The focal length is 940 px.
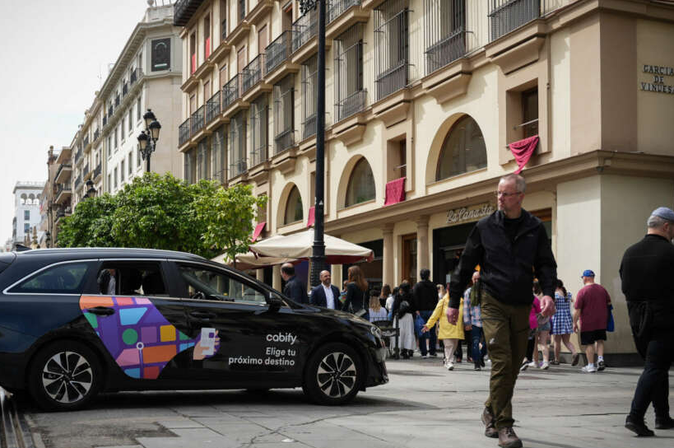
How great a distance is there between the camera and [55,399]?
29.0 ft

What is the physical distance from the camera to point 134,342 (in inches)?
361

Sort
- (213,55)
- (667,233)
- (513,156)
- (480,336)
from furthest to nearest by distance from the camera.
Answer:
(213,55) → (513,156) → (480,336) → (667,233)

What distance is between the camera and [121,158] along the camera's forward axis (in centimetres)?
6618

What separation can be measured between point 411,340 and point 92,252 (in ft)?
34.5

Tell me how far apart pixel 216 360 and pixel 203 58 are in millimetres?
37598

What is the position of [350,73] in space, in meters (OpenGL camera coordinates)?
(0.42, 4.50, -28.18)

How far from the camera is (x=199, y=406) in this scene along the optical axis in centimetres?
946

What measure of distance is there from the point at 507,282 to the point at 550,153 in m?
12.1

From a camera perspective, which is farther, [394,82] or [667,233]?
[394,82]

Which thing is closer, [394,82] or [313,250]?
[313,250]

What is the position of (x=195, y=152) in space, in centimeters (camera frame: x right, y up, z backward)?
(-697, 350, -4610)

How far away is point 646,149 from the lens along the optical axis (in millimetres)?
17746

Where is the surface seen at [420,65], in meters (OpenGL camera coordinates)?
(2.12, 4.00, -23.76)

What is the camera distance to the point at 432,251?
78.4 ft

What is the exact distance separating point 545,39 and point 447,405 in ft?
35.3

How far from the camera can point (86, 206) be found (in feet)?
129

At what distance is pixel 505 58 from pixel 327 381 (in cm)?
1181

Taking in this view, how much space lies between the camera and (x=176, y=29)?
5778 centimetres

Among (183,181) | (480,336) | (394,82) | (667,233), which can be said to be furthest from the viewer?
(183,181)

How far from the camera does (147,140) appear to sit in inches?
1099

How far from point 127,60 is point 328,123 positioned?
3821 cm

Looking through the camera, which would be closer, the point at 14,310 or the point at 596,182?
the point at 14,310
